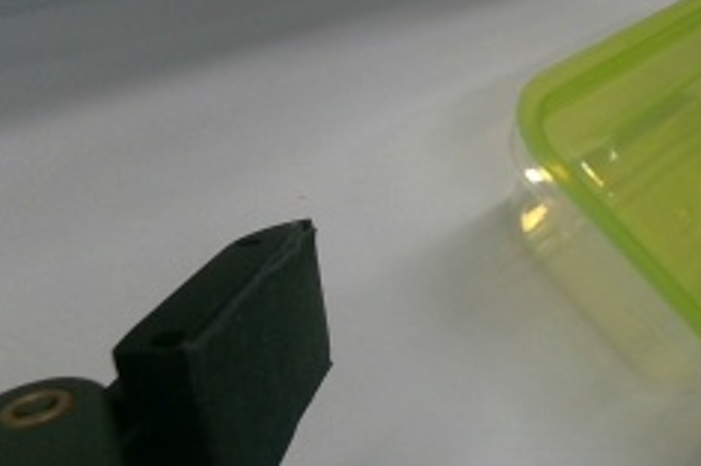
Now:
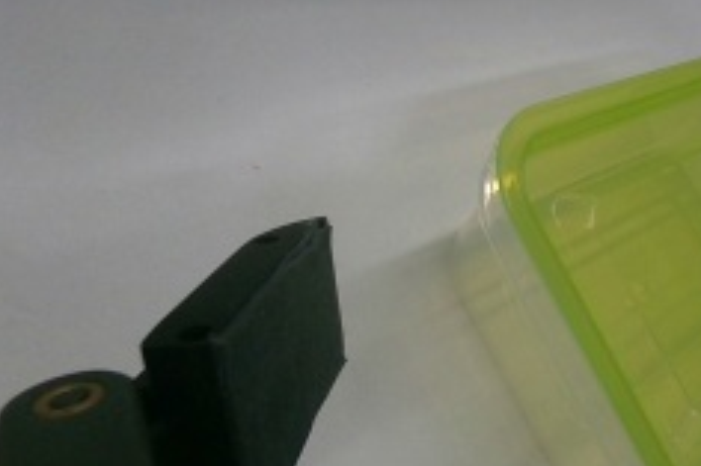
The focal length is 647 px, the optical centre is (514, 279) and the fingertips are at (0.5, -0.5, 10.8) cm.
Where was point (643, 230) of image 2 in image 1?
[678, 162]
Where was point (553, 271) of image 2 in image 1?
[600, 213]
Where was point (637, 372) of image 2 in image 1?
[696, 286]
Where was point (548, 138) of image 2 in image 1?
[558, 98]
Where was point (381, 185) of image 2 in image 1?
[430, 177]
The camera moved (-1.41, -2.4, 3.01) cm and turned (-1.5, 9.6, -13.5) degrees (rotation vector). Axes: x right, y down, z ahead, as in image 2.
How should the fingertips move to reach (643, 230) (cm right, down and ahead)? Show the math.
In image 1: (678, 162)
Lens distortion: small
Corrected for the turn = (678, 162) rotated by (1.5, -9.6, 13.5) degrees = (592, 176)
Disparity in y = 176 - 230 = -54 px
Pixels from centre = 176 - 279 = -103 px
Depth = (focal length · move down - pixels from centre · move ahead) / disparity = (647 · (-2.4) - (-103) · 3.01) / (-54) = (-1552.8 - (-310.03)) / (-54) = -1242.77 / (-54) = 23.0 cm
Right of the camera = (x - centre x) · depth / focal length = (643 - 514) · 23.0 / 647 = 4.6 cm
Down from the camera = (y - centre y) · depth / focal length = (230 - 279) · 23.0 / 647 = -1.7 cm
From the fingertips = (right, down, depth) - fingertips = (4.6, -1.7, 23.0) - (0.5, -0.5, 10.8) = (4.1, -1.2, 12.2) cm
Between the fingers? no
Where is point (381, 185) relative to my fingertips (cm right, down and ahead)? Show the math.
In image 1: (430, 177)
Lens distortion: small
Corrected for the turn = (430, 177) rotated by (1.5, -9.6, 13.5) degrees = (346, 125)
Disparity in y = 125 - 185 = -60 px
Pixels from centre = 125 - 279 = -154 px
Depth = (focal length · move down - pixels from centre · move ahead) / disparity = (647 · (-2.4) - (-154) · 3.01) / (-60) = (-1552.8 - (-463.54)) / (-60) = -1089.26 / (-60) = 18.2 cm
Right of the camera = (x - centre x) · depth / focal length = (381 - 514) · 18.2 / 647 = -3.7 cm
Down from the camera = (y - centre y) · depth / focal length = (185 - 279) · 18.2 / 647 = -2.6 cm
From the fingertips = (right, down, depth) - fingertips = (-3.7, -2.6, 18.2) - (0.5, -0.5, 10.8) = (-4.2, -2.1, 7.4) cm
Between the fingers? no
